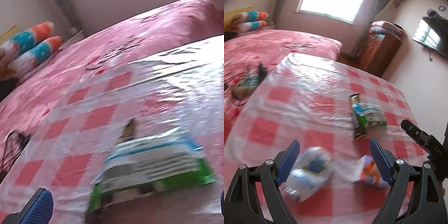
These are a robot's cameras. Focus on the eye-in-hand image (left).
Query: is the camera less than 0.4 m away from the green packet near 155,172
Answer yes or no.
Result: yes
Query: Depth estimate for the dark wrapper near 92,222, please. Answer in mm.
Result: Close to 194 mm.
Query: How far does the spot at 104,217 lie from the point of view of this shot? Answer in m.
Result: Close to 0.201 m.
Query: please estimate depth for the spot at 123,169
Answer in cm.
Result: It's roughly 19.2 cm from the lens.
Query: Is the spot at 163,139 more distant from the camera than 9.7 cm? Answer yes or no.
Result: yes
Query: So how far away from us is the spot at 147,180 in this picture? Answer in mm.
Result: The camera is 177 mm from the spot at 147,180.
